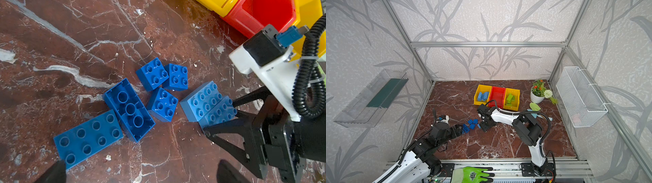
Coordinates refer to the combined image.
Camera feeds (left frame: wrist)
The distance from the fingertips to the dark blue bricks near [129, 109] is 4.4 in.
